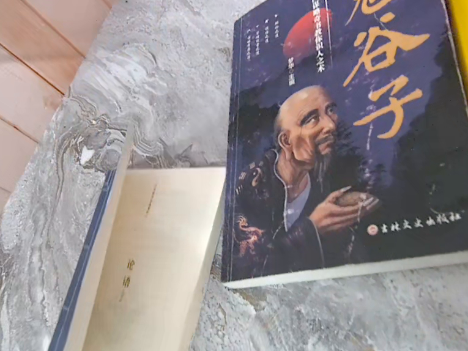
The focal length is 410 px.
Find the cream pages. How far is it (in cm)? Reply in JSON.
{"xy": [145, 275], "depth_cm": 30.1}
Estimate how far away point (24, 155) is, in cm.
51.0
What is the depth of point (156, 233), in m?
0.310
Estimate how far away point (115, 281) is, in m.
0.316
